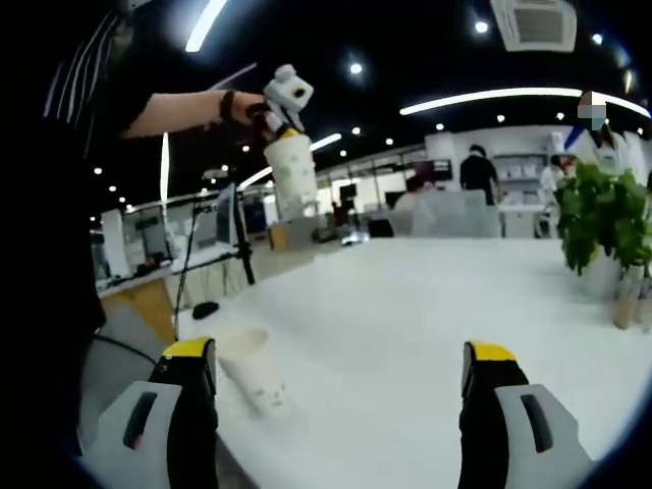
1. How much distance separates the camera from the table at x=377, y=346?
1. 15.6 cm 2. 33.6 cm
2
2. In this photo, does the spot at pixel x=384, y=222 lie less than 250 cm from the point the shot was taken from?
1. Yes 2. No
2
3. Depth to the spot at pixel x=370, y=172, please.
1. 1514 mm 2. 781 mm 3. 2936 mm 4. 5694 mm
4
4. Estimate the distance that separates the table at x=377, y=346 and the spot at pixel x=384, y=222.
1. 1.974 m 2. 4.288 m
2
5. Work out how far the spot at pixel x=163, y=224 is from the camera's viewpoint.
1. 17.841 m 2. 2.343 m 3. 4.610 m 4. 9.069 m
3
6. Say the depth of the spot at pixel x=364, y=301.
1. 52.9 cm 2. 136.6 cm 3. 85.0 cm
1
